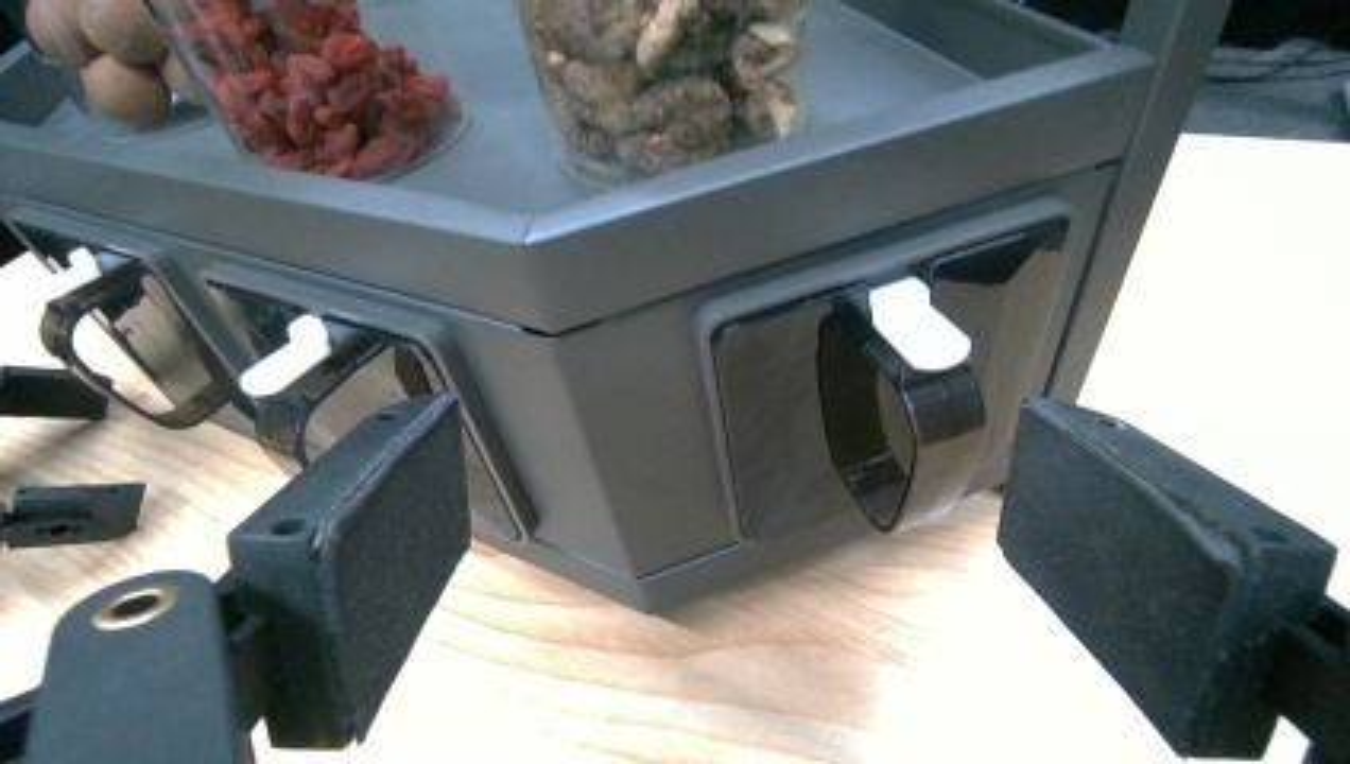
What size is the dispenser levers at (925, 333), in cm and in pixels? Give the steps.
Physical size ~ 2.3 cm
Opposite edges: (879, 287), (958, 365)
Size in the image = sqrt((958 - 879)**2 + (365 - 287)**2) = 111 px
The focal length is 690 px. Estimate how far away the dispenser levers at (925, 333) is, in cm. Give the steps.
Distance = focal length * physical size / size in the image = 690 * 2.3 / 111 = 14.3 cm
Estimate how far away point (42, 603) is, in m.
0.269
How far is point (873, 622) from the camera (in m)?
0.214
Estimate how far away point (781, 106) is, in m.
0.153
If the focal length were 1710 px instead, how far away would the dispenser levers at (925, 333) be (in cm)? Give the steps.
Distance = focal length * physical size / size in the image = 1710 * 2.3 / 111 = 35.4 cm
